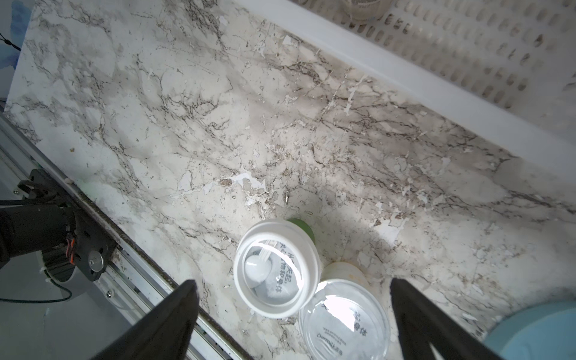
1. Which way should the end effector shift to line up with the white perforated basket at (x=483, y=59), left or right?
Right.
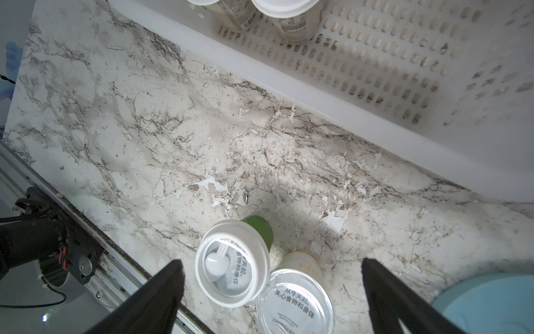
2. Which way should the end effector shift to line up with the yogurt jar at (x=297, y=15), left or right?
Right.
